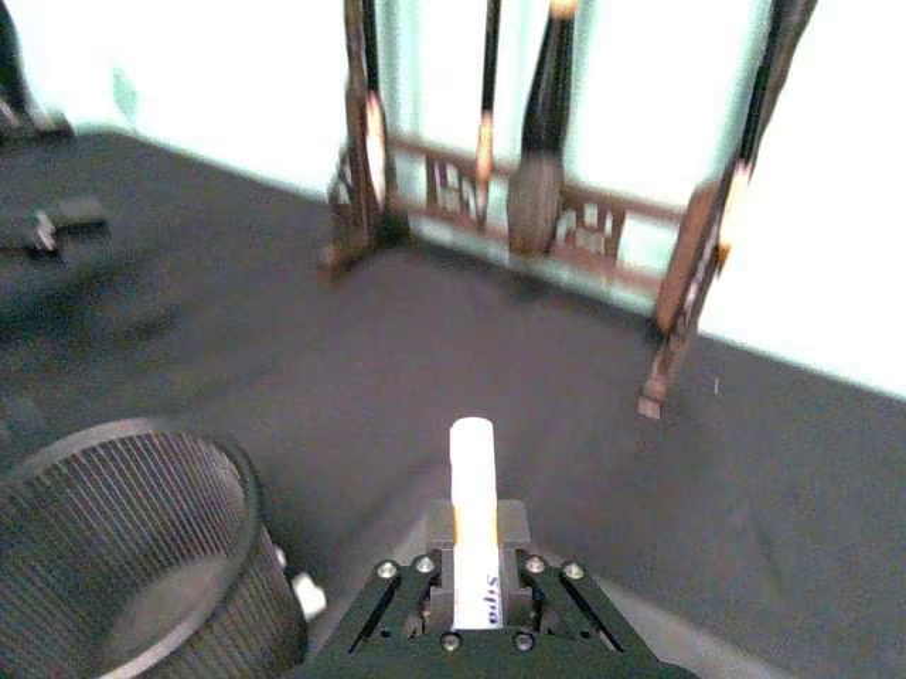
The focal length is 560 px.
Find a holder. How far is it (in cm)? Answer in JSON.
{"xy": [129, 567], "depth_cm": 22.5}
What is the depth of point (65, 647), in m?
0.203
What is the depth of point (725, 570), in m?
0.252
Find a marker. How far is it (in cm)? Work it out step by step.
Location: (474, 495)
Edges: (453, 524), (497, 523)
Apparent size = √((497 - 453)² + (524 - 523)²) = 44 px
True size ≈ 1.2 cm
Distance from the camera = focal length × true size / apparent size = 560 × 1.2 / 44 = 15.3 cm
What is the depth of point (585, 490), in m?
0.287
